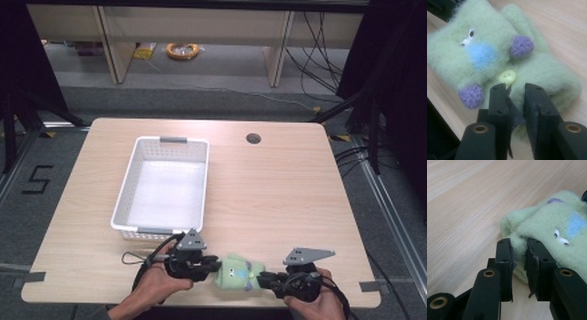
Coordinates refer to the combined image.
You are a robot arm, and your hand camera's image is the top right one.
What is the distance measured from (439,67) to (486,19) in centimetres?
4.6

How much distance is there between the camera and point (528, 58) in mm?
125

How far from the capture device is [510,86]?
98 millimetres

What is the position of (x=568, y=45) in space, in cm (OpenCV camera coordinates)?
(5.2, -2.9, 16.1)

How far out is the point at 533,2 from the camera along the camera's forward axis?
0.199 metres

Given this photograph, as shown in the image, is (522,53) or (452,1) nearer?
(522,53)

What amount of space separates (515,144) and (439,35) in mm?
94

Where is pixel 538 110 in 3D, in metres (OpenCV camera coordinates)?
(0.012, 0.012, 0.074)

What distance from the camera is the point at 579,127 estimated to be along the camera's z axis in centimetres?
6.9

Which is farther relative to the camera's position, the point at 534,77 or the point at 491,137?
the point at 534,77

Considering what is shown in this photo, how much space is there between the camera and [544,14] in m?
0.186

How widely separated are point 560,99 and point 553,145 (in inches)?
2.40

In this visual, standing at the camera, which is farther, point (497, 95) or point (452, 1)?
point (452, 1)

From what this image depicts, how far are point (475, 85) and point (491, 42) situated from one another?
0.029 meters

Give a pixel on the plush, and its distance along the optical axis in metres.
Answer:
[488,56], 0.116 metres

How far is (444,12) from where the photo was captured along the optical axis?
0.487 ft

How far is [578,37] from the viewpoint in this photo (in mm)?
162

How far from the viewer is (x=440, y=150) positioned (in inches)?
8.86
